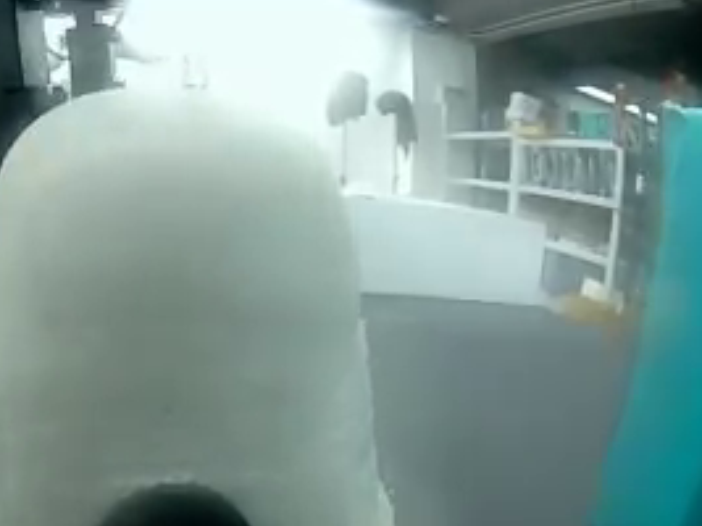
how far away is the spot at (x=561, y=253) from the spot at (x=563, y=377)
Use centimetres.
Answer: Approx. 395 centimetres.
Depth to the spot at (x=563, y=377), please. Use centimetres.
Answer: Approx. 38 centimetres.
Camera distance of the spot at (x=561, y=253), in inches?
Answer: Approx. 159 inches.
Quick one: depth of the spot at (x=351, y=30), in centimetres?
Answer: Approx. 498 centimetres.
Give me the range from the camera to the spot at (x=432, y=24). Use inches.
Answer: Approx. 207 inches.
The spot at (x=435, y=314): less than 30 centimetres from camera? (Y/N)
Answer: N.
